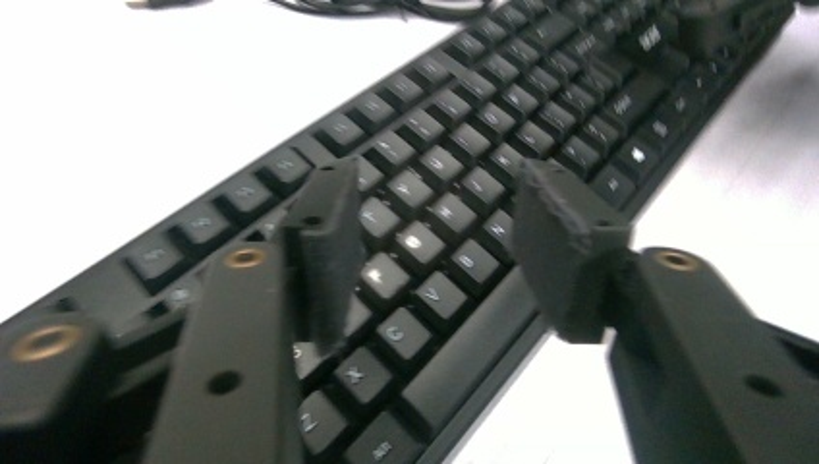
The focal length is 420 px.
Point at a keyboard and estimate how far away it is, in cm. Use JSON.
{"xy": [561, 82], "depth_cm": 20.7}
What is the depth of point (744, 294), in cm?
18.0
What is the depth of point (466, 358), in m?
0.138
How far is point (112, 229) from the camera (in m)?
0.165
